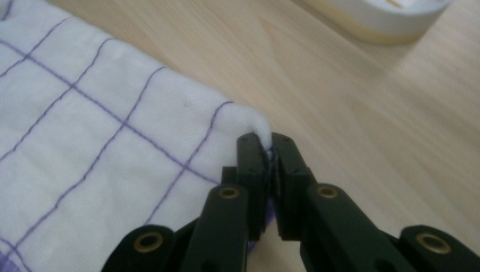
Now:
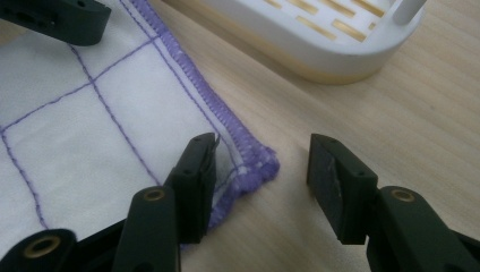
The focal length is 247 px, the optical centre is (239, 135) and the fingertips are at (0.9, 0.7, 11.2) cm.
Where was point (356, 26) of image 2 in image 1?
out of view
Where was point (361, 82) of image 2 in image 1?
[409, 43]
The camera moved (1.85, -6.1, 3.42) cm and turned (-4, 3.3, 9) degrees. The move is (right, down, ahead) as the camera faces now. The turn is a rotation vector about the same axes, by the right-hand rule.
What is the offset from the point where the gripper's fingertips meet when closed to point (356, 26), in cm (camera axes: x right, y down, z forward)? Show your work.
Match in image 1: out of view, so can't triangulate
Depth by eye ~ 12.0 cm
Right of the camera = (x - centre x) * depth / focal length = (356 - 239) * 12.0 / 247 = 5.7 cm
Down from the camera = (y - centre y) * depth / focal length = (26 - 135) * 12.0 / 247 = -5.3 cm
Offset = (right, down, depth) - fingertips = (5.7, -5.3, 12.0) - (0.9, 0.7, 11.2) = (4.8, -6.0, 0.8) cm
Is that point where the fingertips would close? no
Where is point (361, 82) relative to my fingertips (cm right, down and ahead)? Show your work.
Match in image 1: (409, 43)
Lens distortion: small
Without the rotation = (409, 43) rotated by (4, -3.3, -9) degrees = (376, 2)
Disparity in y = 2 - 82 = -80 px
Pixels from centre = 2 - 135 = -133 px
Depth = (focal length * move down - pixels from centre * move ahead) / disparity = (247 * (-6.1) - (-133) * 3.42) / (-80) = (-1506.7 - (-454.86)) / (-80) = -1051.84 / (-80) = 13.1 cm
Right of the camera = (x - centre x) * depth / focal length = (361 - 239) * 13.1 / 247 = 6.5 cm
Down from the camera = (y - centre y) * depth / focal length = (82 - 135) * 13.1 / 247 = -2.8 cm
Offset = (right, down, depth) - fingertips = (6.5, -2.8, 13.1) - (0.9, 0.7, 11.2) = (5.6, -3.5, 1.9) cm
Is that point where the fingertips would close? no
